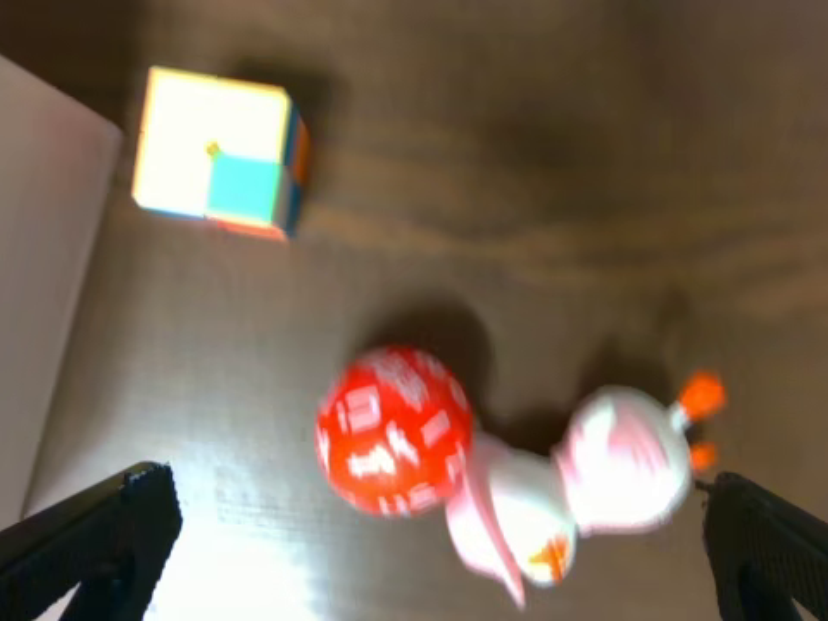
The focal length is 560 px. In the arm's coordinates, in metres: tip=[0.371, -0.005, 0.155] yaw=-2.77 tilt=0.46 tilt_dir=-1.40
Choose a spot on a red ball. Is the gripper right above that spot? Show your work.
Red ball: at (394, 425)
Where the gripper would land: (405, 412)
Error right in the image ≈ -0.004 m
Error up in the image ≈ -0.004 m
Image right, in the arm's axes = (cos(yaw), sin(yaw)) = (cos(-2.77), sin(-2.77)) = (-0.932, -0.363)
Image up, in the arm's axes = (-sin(yaw), cos(yaw)) = (0.363, -0.932)
Move = error right × image right + error up × image up = -0.004 × (-0.932, -0.363) + (-0.004) × (0.363, -0.932) = (0.002, 0.005) m
Target = tip + move = (0.371, -0.005) + (0.002, 0.005) = (0.373, 0.000) m
Distance to move = √(0.002² + 0.005²) = 0.005 m
Lined up (within 0.02 m)? 0.005 < 0.02, so yes
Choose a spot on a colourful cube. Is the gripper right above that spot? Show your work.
Colourful cube: at (221, 161)
Where the gripper would land: (405, 412)
Error right in the image ≈ -0.068 m
Error up in the image ≈ 0.091 m
Image right, in the arm's axes = (cos(yaw), sin(yaw)) = (cos(-2.77), sin(-2.77)) = (-0.932, -0.363)
Image up, in the arm's axes = (-sin(yaw), cos(yaw)) = (0.363, -0.932)
Move = error right × image right + error up × image up = -0.068 × (-0.932, -0.363) + 0.091 × (0.363, -0.932) = (0.096, -0.060) m
Target = tip + move = (0.371, -0.005) + (0.096, -0.060) = (0.467, -0.065) m
Distance to move = √(0.096² + (-0.060)²) = 0.113 m
Lined up (within 0.02 m)? 0.113 ≥ 0.02, so no
